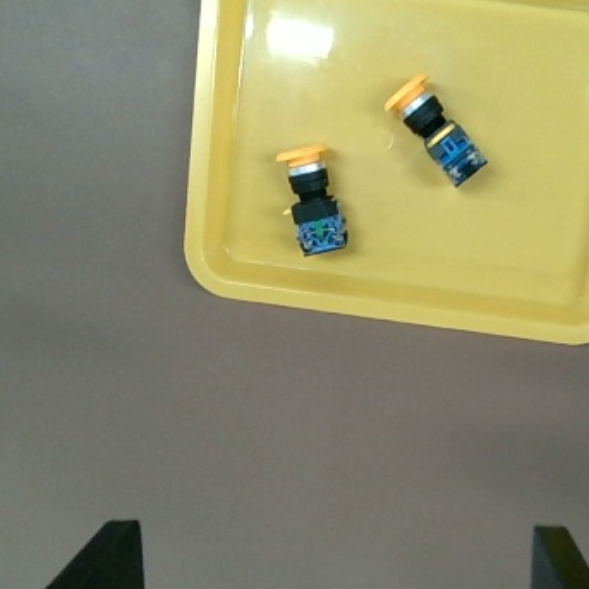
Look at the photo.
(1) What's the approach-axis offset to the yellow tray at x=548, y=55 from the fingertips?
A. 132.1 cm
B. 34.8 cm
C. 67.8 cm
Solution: B. 34.8 cm
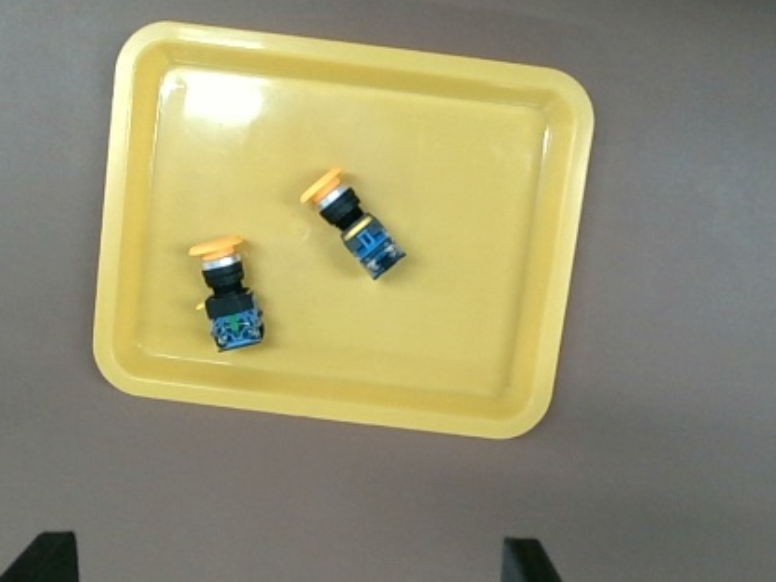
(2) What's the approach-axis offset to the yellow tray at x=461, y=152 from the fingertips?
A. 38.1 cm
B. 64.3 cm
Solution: A. 38.1 cm
